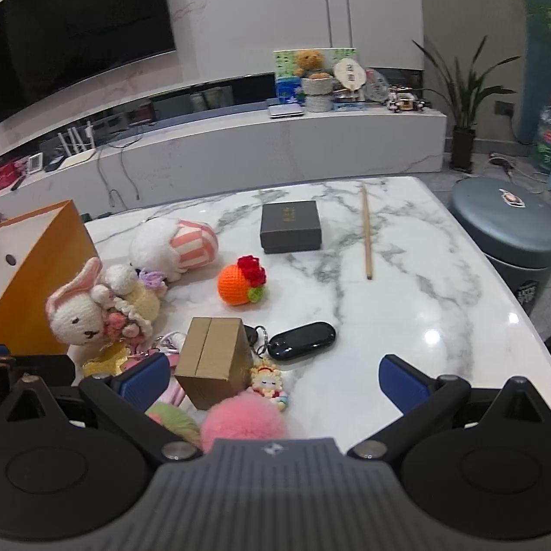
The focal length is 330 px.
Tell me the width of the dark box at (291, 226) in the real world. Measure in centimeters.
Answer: Approx. 7.3cm
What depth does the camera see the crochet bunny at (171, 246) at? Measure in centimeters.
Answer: Approx. 35.4cm
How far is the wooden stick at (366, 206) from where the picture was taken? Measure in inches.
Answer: Approx. 18.6in
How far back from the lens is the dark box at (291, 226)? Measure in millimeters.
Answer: Approx. 395mm
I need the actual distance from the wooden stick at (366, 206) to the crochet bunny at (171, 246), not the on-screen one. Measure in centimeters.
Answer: Approx. 29.0cm
